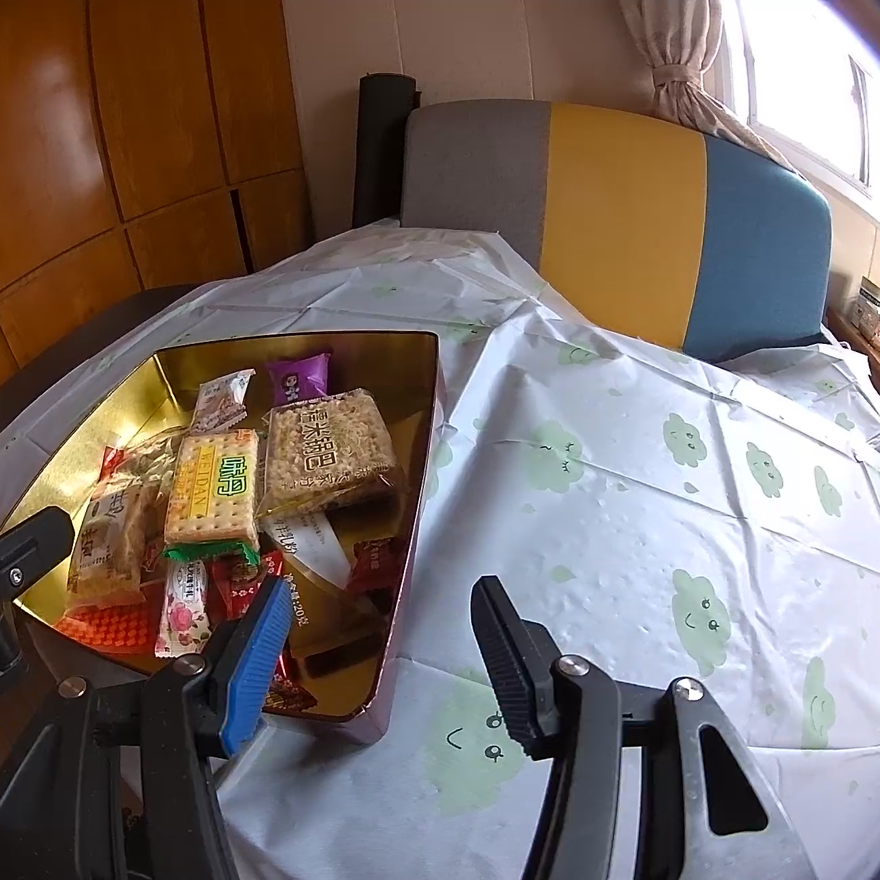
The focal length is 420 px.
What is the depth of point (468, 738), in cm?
15.1
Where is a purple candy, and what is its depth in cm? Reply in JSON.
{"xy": [297, 378], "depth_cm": 31.3}
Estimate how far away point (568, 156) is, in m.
0.66
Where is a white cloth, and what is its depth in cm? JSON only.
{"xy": [625, 488], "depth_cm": 24.7}
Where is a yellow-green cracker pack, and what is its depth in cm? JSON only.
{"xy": [213, 488], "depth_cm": 21.7}
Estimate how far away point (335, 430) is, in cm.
25.5
